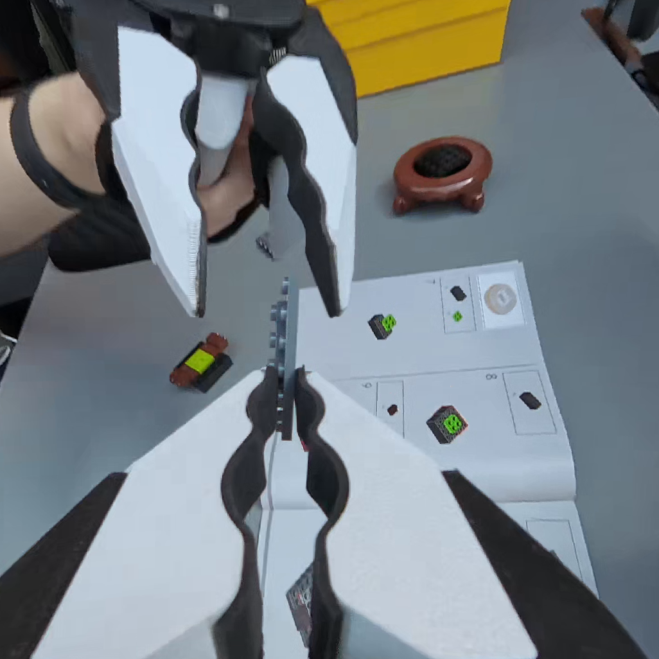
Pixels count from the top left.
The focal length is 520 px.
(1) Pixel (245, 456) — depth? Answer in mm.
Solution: 97 millimetres.
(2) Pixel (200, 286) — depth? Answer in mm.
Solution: 152 millimetres.
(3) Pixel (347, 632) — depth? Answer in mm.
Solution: 64 millimetres.
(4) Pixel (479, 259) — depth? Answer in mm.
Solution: 417 millimetres.
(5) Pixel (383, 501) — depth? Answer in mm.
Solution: 86 millimetres.
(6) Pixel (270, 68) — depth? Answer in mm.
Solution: 217 millimetres.
